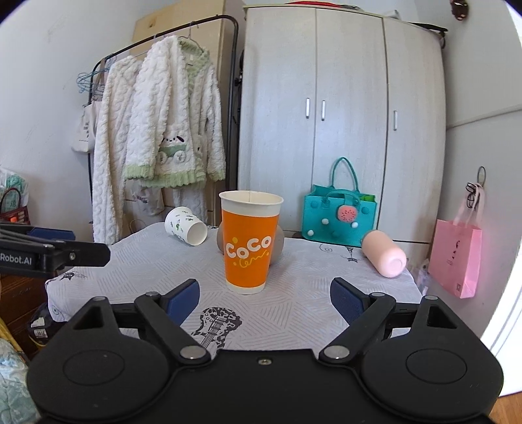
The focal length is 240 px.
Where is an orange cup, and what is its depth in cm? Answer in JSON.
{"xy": [251, 214], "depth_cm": 29.2}
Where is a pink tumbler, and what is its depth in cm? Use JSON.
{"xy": [387, 256], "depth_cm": 38.2}
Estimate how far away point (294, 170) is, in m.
1.110
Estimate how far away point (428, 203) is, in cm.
103.7
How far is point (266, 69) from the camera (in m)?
0.984
